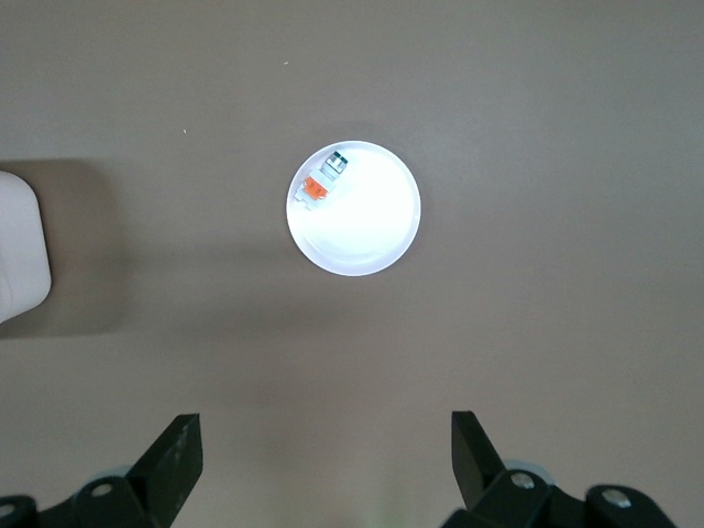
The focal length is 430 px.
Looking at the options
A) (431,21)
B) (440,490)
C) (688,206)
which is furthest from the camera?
(440,490)

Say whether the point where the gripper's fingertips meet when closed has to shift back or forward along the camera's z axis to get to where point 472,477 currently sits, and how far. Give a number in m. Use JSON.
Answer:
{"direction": "back", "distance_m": 0.042}

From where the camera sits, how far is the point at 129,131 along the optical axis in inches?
22.95

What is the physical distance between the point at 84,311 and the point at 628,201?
80.5 cm

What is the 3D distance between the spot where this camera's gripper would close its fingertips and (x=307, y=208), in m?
0.455

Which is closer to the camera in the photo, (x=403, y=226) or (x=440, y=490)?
(x=403, y=226)

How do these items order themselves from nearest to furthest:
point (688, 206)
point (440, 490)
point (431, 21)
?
point (431, 21), point (688, 206), point (440, 490)

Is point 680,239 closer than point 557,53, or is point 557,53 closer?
point 557,53

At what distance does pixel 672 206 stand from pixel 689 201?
23 millimetres

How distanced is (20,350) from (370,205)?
572 mm

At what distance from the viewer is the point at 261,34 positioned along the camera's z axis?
56.0 cm

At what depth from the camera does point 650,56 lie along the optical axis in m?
0.559

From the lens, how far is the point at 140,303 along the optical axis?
626 mm

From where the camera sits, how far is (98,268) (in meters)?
0.617

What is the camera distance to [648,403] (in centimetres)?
64.7

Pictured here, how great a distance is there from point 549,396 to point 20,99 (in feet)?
2.853

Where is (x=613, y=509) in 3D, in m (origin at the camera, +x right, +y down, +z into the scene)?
(0.056, 0.053, 0.091)

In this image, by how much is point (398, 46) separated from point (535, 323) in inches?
17.12

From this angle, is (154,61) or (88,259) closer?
(154,61)

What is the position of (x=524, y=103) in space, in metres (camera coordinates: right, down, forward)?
(0.230, -0.219, 0.572)

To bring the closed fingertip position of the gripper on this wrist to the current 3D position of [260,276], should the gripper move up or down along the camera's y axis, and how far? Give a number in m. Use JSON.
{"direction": "up", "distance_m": 0.044}

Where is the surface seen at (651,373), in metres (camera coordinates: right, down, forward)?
(0.450, 0.163, 0.638)

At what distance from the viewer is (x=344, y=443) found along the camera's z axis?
66.3 centimetres

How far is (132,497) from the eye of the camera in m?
0.101

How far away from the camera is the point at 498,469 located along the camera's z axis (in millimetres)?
114

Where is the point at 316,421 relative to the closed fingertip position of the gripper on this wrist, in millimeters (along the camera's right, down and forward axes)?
(-48, 182, 493)

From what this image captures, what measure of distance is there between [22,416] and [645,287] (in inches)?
38.00
